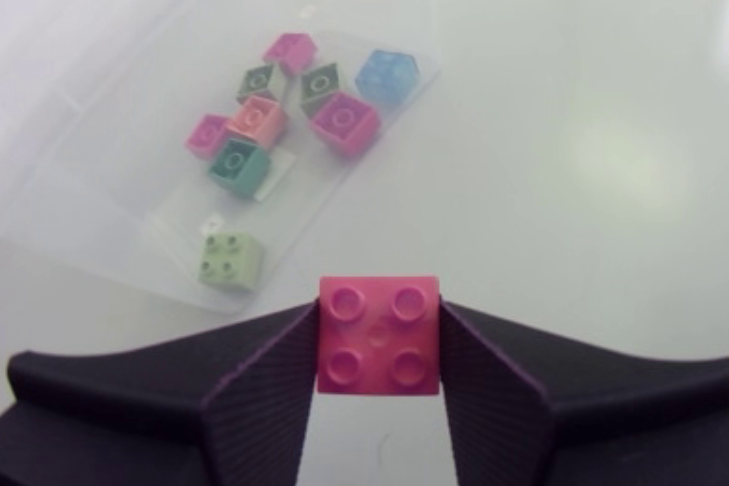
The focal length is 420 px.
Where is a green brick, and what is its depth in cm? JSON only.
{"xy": [230, 268], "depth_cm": 23.6}
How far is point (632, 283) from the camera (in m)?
0.184
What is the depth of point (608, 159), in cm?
22.1
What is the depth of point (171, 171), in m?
0.160
